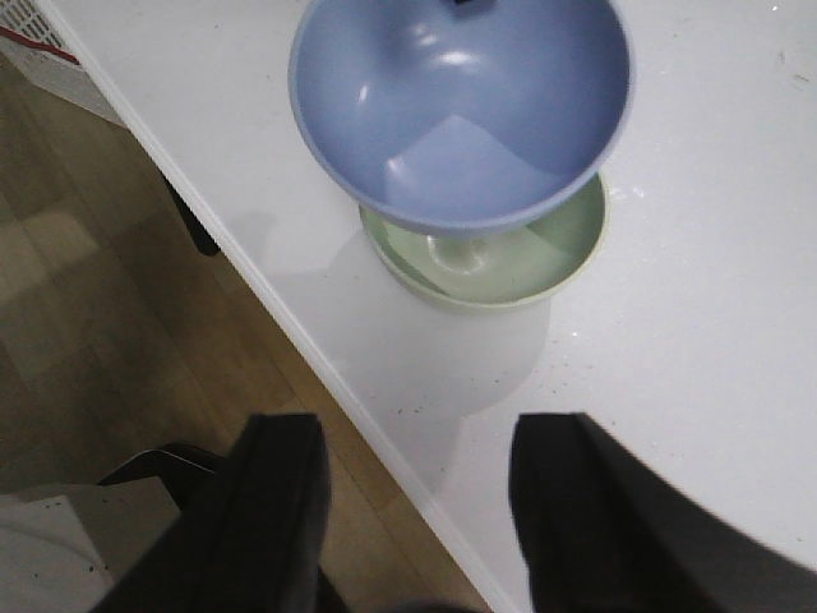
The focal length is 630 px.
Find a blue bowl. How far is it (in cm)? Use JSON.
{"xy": [461, 118], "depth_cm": 32.4}
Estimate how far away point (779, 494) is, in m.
0.33
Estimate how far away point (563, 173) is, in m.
0.28
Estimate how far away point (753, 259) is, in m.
0.39
